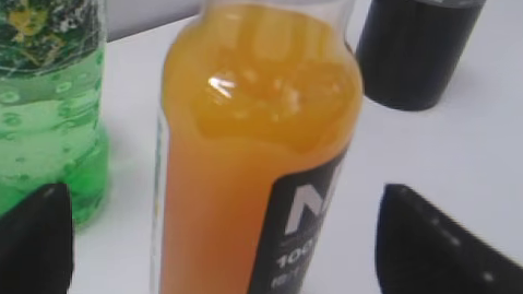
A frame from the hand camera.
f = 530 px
**how far left right up down to get on the bottle @ <250, 163>**
0.5 centimetres right, then 1.5 centimetres up

**What's the camera's distance to the bottle @ <250, 163>?
a: 21.3 centimetres
b: 11.7 centimetres**
b

